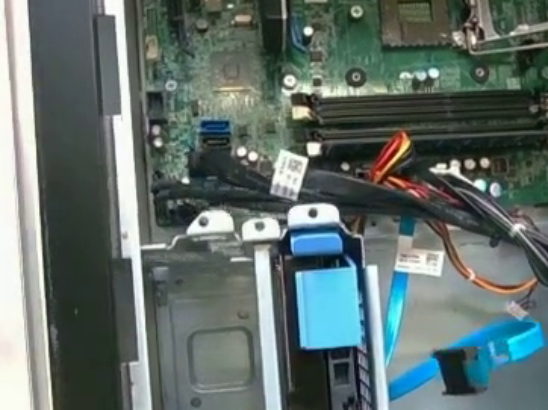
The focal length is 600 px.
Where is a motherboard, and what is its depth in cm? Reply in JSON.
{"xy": [306, 11], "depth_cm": 34.9}
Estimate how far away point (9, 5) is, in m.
0.35
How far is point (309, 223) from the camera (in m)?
0.20
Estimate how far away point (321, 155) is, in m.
0.33
